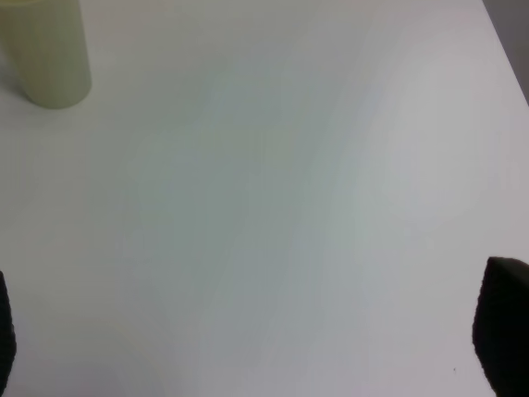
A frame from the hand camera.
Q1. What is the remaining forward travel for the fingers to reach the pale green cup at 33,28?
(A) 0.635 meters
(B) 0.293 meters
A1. (B)

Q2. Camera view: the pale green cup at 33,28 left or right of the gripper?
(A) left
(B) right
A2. (A)

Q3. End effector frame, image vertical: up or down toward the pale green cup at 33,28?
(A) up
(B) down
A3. (A)

